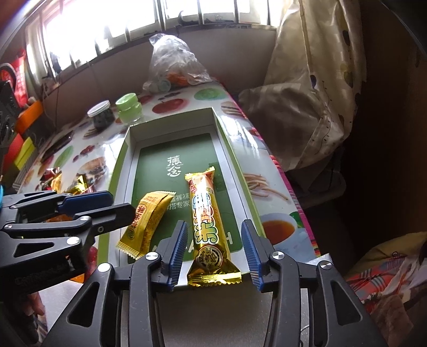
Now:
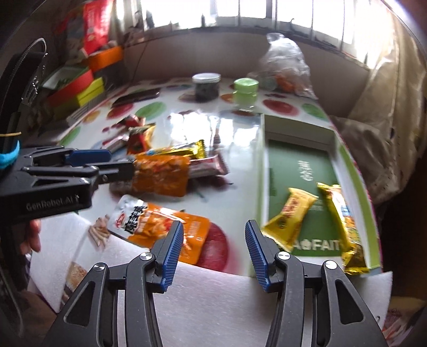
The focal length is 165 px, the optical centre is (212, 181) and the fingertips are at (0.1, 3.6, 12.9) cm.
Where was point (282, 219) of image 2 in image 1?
[130, 230]
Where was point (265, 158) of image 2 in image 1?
[126, 172]
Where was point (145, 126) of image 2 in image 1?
[54, 177]
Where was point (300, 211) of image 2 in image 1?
[145, 217]
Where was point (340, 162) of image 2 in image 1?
[221, 140]
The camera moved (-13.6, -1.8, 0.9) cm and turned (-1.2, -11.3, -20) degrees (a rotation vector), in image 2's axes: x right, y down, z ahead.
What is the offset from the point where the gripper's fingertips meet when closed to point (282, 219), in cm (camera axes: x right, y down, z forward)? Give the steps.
Match in image 1: (130, 230)
Lens distortion: too large to triangulate
Depth: about 15.4 cm
Right of the camera: about 7.1 cm
Down from the camera: about 3.9 cm
Offset = (right, down, depth) - fingertips = (7.1, 3.9, 15.4) - (0.1, 3.6, 12.9) = (7.0, 0.3, 2.5) cm
Would the fingertips close on that exact spot? no
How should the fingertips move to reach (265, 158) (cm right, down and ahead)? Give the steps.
Match in image 1: (126, 172)
Lens distortion: too large to triangulate
Depth: about 23.3 cm
Right of the camera: about 7.8 cm
Down from the camera: about -3.4 cm
Offset = (right, down, depth) - fingertips = (7.8, -3.4, 23.3) - (0.1, 3.6, 12.9) = (7.7, -7.0, 10.4) cm
Would the fingertips close on that exact spot? no
